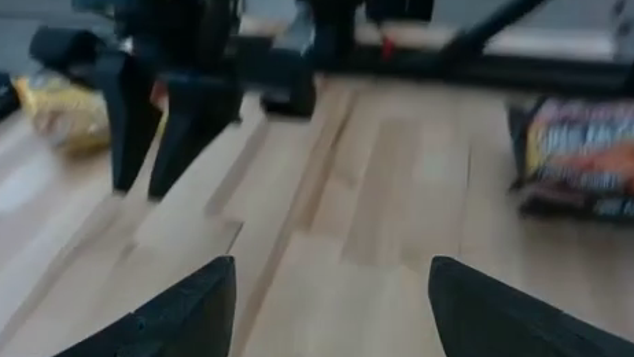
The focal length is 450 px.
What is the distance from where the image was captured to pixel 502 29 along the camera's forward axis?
493 millimetres

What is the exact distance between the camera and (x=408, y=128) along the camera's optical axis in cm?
49.0

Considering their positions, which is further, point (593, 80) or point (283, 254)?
point (593, 80)

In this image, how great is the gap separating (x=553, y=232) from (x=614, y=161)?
0.069m

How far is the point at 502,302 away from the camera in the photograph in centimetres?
7.9

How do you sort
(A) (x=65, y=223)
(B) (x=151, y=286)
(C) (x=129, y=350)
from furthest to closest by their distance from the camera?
1. (A) (x=65, y=223)
2. (B) (x=151, y=286)
3. (C) (x=129, y=350)

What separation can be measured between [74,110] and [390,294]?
0.369 m

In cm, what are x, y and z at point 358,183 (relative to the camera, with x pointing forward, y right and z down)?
(41.9, 3.8, 0.5)

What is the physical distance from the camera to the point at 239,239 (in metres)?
0.367

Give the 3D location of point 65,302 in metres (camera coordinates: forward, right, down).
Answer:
(0.319, -0.190, 0.094)

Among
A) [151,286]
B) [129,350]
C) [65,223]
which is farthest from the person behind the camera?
[65,223]

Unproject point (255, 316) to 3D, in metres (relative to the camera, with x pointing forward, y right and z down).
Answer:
(0.309, -0.043, 0.098)

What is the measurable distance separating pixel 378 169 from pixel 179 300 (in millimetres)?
369

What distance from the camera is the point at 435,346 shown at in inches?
11.41

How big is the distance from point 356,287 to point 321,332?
45mm

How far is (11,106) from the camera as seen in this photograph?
21.14 inches

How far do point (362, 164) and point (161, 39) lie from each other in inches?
9.22

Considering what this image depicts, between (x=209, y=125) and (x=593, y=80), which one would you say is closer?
(x=209, y=125)

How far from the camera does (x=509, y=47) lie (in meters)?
0.596

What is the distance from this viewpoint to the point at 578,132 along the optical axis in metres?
0.366

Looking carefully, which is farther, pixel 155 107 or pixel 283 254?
pixel 283 254

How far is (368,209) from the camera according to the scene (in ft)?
1.287

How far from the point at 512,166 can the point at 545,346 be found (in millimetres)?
401
